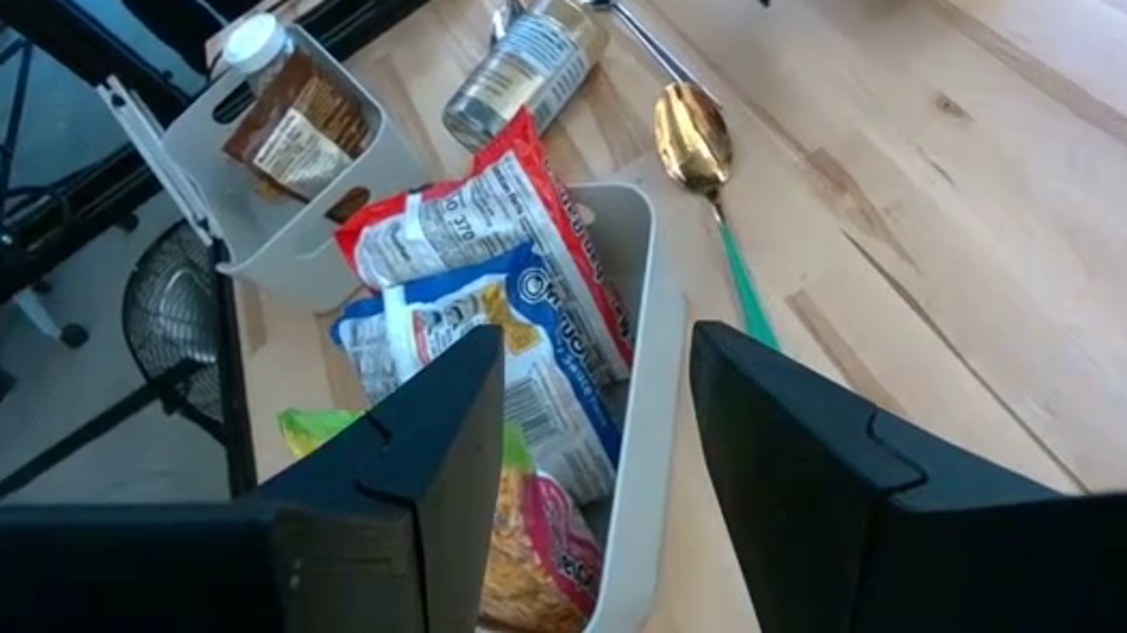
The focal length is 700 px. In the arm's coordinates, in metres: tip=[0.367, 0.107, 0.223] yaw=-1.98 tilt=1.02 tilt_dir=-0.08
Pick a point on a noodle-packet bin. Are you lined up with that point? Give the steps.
Noodle-packet bin: pixel (647, 344)
Spot straight below the gripper: (843, 564)
Error right in the picture ≈ -0.049 m
Error up in the picture ≈ 0.078 m
Picture right, in the arm's axes = (cos(yaw), sin(yaw)) = (cos(-1.98), sin(-1.98)) = (-0.398, -0.917)
Picture up, in the arm's axes = (-sin(yaw), cos(yaw)) = (0.917, -0.398)
Move = error right · picture right + error up · picture up = -0.049 · (-0.398, -0.917) + 0.078 · (0.917, -0.398) = (0.091, 0.014) m
Goal = tip + move = (0.367, 0.107) + (0.091, 0.014) = (0.458, 0.121) m
Length of the move = √(0.091² + 0.014²) = 0.092 m
Lined up (within 0.02 m)? 0.092 ≥ 0.02, so no
